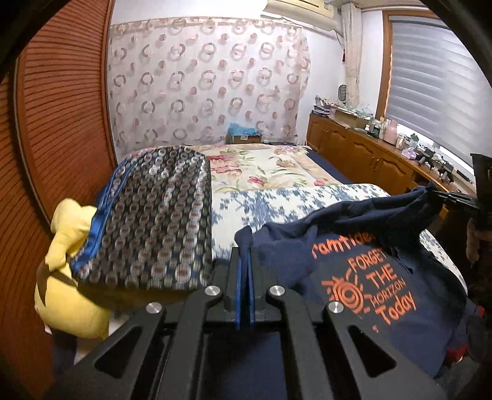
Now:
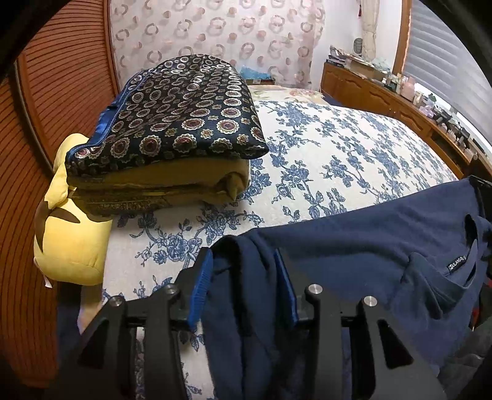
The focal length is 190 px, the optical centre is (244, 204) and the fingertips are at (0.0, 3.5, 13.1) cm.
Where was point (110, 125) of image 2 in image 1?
[100, 237]
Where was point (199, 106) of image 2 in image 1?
[164, 244]
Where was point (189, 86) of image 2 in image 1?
[161, 205]
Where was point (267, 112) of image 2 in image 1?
[235, 208]
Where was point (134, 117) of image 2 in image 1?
[118, 233]
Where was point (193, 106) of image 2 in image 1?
[161, 240]
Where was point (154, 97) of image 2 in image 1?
[133, 210]
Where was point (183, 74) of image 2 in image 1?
[158, 177]
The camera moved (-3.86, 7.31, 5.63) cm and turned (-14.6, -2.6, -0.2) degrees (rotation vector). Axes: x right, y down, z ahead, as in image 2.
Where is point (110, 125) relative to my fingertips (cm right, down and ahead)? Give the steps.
In image 1: (100, 237)
Lens distortion: too large to triangulate
Estimated depth ≈ 14.6 cm
Right of the camera ≈ -13.7 cm
Down from the camera ≈ -8.1 cm
Offset = (right, down, depth) - fingertips = (-13.7, -8.1, 14.6) - (0.0, 3.5, 13.1) = (-13.7, -11.6, 1.5) cm
Would closing now pinch that exact spot? no
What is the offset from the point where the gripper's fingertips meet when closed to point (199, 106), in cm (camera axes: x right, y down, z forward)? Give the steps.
In image 1: (164, 244)
Lens distortion: too large to triangulate
Estimated depth ≈ 13.6 cm
Right of the camera ≈ -3.6 cm
Down from the camera ≈ -7.9 cm
Offset = (right, down, depth) - fingertips = (-3.6, -7.9, 13.6) - (0.0, 3.5, 13.1) = (-3.6, -11.4, 0.5) cm
Would closing now pinch that exact spot? no
